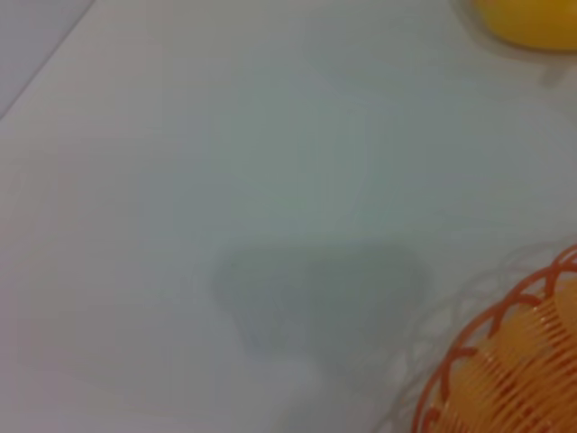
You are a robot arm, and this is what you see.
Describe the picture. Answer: A blurry view of a pale surface shows part of an orange woven basket at the lower right, part of a yellow object at the upper right, and soft shadows.
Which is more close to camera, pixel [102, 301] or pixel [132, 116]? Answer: Pixel [102, 301]
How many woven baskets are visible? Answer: There is one woven basket.
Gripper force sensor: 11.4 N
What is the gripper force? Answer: The gripper force is 11.4 N.
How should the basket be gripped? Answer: Gently, by its rim.
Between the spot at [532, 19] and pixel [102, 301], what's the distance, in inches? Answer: 11.7 inches
